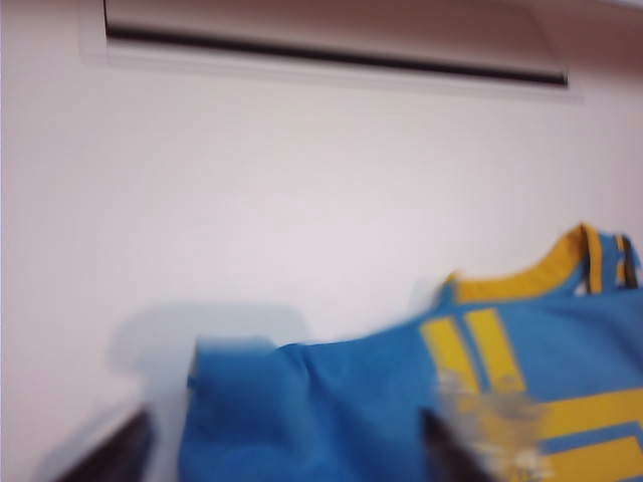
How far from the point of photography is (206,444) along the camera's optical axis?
0.609 ft

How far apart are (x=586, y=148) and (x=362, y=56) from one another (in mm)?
207

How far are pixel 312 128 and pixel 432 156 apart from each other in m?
0.09

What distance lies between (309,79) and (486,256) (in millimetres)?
167

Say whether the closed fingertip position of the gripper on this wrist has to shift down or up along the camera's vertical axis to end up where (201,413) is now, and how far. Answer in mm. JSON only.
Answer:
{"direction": "down", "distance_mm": 32}

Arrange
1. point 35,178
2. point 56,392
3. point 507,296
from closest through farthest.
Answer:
point 56,392 → point 35,178 → point 507,296

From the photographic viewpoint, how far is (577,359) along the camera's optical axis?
268 millimetres

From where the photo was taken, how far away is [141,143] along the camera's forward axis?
0.24m

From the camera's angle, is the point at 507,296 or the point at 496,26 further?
the point at 496,26

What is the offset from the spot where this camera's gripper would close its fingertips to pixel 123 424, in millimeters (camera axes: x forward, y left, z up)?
(91, 74, -36)

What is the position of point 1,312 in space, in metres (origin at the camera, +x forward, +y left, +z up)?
(0.188, 0.135, -0.029)

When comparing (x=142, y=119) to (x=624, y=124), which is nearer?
(x=142, y=119)

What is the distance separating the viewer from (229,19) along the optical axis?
31.0 cm

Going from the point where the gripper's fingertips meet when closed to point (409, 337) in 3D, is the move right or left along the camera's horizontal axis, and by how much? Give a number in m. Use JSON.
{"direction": "right", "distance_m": 0.050}

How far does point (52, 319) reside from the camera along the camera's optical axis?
19.4cm

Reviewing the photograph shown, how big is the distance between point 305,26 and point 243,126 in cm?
11.2

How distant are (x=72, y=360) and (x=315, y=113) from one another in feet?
0.65

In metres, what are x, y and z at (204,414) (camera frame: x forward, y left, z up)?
(0.187, 0.051, -0.070)

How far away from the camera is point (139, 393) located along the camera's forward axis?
19.2cm

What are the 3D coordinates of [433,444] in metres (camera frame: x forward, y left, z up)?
(0.086, -0.019, -0.038)

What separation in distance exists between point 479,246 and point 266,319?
151mm

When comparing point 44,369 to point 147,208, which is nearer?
point 44,369

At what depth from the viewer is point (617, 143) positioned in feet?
1.34

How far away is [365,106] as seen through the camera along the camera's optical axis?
31.8 cm

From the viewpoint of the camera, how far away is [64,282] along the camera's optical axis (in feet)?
0.66

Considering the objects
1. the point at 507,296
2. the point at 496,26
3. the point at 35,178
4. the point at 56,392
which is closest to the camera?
the point at 56,392

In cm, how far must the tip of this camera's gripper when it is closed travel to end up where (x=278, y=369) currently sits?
10.3
